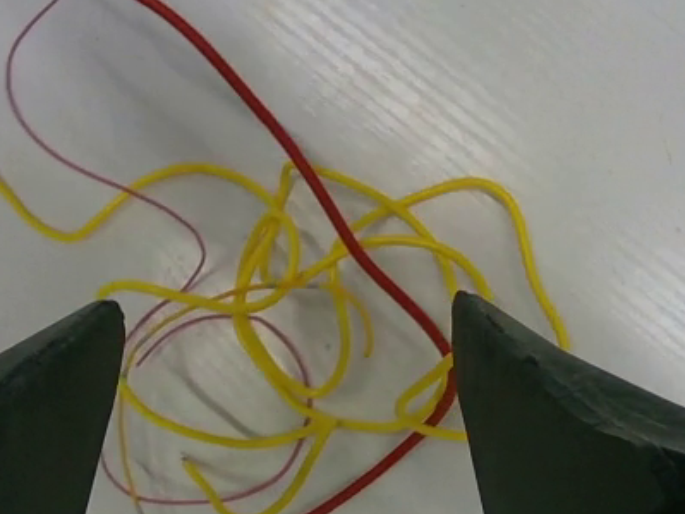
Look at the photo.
Who's farther from the camera here, the point at (534,361) or the point at (217,164)? point at (217,164)
Who's farther from the camera here, the point at (102,62) or the point at (622,57)? point at (102,62)
From where this photo was taken, how far away is the point at (169,325) (cm)? 22.1
How far is the point at (416,422) from where the picture was taken (cm)? 20.3
Given 49 centimeters, is the point at (143,334) nearer the camera than that? Yep
